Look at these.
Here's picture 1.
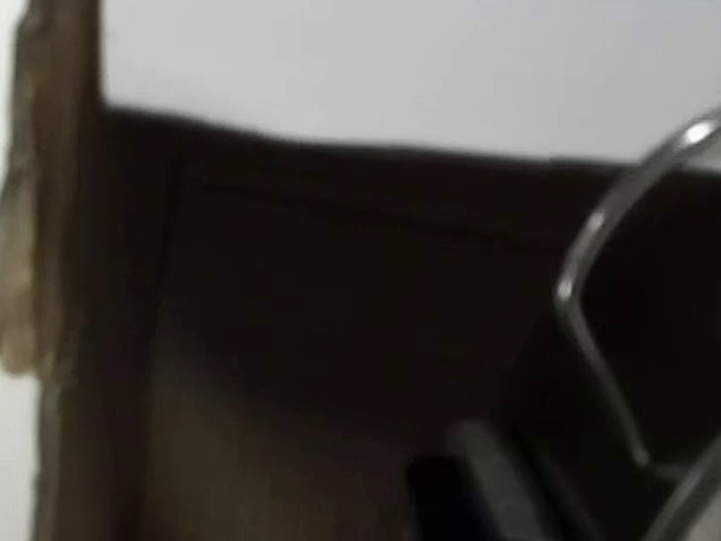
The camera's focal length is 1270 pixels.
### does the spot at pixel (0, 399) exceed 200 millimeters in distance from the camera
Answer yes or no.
yes

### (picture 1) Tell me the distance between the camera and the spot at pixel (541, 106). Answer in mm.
305 millimeters

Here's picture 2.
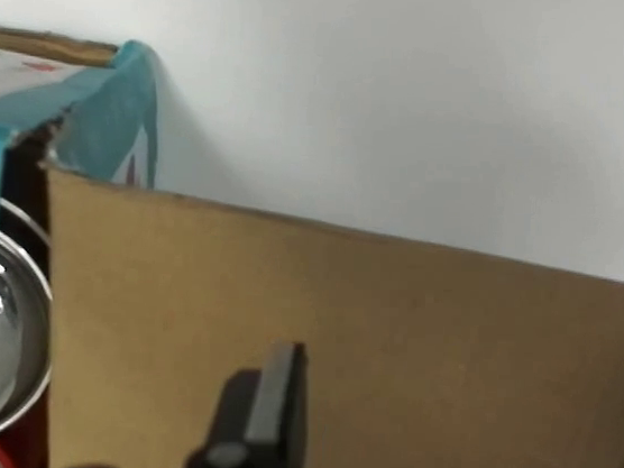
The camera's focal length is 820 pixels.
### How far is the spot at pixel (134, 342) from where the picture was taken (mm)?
212 millimeters

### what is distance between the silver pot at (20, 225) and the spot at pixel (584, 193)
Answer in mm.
253 millimeters

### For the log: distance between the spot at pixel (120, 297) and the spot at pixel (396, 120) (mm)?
204 millimeters

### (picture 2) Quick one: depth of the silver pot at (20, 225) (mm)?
328 millimeters

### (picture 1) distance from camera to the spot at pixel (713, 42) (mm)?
307 millimeters

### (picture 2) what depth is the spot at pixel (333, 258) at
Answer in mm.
191 millimeters

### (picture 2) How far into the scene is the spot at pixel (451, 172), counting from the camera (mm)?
389 millimeters

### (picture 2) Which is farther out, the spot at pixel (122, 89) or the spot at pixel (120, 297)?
the spot at pixel (122, 89)

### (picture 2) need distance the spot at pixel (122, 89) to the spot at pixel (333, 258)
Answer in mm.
150 millimeters

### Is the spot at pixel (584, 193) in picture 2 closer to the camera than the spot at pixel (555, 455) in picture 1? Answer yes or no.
no

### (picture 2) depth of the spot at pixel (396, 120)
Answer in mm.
379 millimeters

